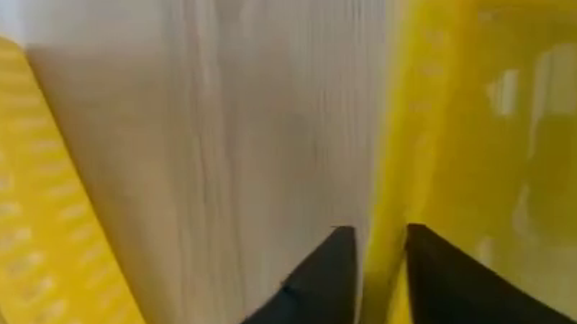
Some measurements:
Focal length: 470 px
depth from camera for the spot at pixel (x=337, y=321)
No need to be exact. approx. 6 cm
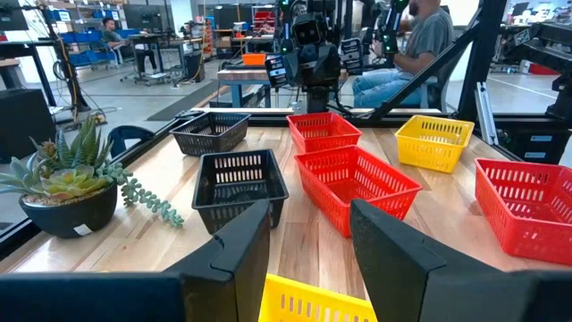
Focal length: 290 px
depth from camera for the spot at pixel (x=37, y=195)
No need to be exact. approx. 33 cm
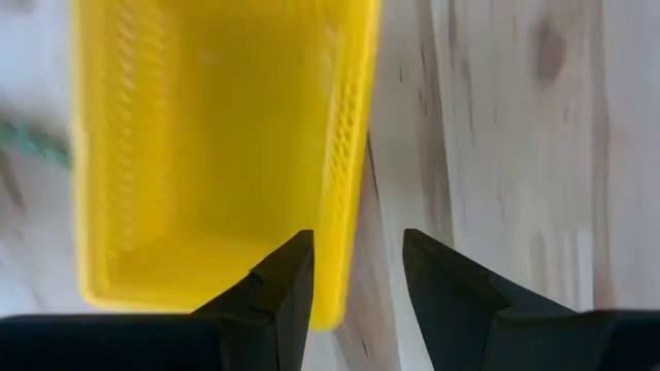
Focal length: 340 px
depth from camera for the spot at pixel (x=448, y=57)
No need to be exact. approx. 19 cm
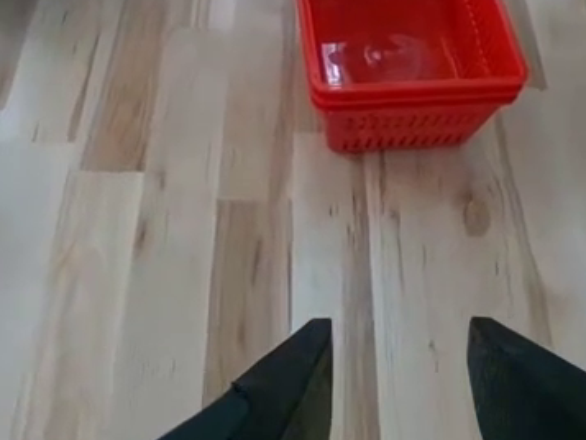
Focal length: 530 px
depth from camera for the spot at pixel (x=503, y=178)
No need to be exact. approx. 32 cm
